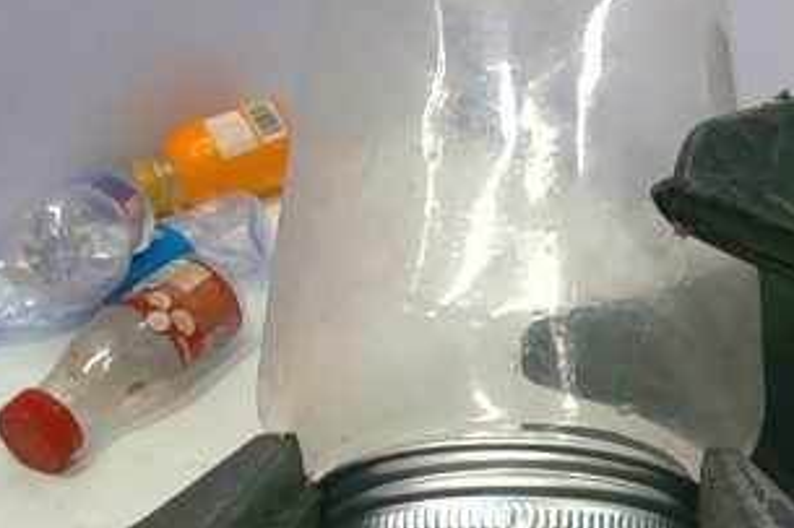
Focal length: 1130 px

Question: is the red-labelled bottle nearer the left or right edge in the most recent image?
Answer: left

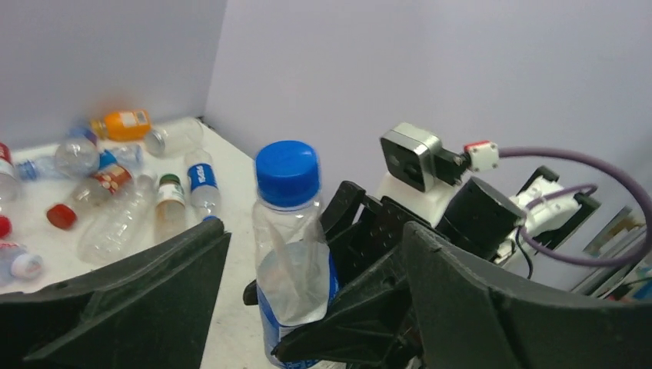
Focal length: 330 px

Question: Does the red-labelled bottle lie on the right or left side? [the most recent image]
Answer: left

